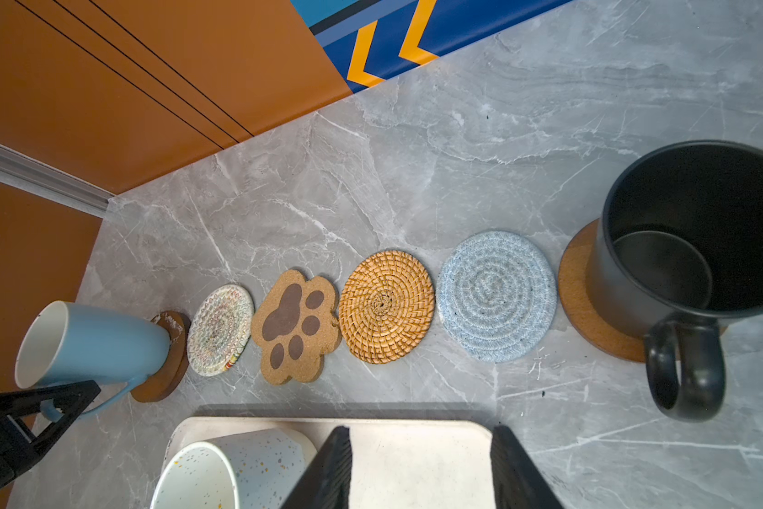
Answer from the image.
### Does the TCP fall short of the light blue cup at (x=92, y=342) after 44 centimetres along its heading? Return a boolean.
False

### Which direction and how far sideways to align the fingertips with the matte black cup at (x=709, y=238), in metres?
0.184 metres right

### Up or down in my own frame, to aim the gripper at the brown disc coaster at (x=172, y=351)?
Down

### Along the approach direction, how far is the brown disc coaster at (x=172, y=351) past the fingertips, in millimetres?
248 millimetres

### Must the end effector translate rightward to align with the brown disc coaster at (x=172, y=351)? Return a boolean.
False

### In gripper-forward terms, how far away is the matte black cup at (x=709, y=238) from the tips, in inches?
4.7 inches

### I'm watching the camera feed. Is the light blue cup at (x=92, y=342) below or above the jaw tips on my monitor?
Above

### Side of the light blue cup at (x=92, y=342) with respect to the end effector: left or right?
Left

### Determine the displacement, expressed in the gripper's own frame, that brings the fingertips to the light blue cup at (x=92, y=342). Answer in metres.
0.347 metres left, then 0.126 metres down, then 0.197 metres forward

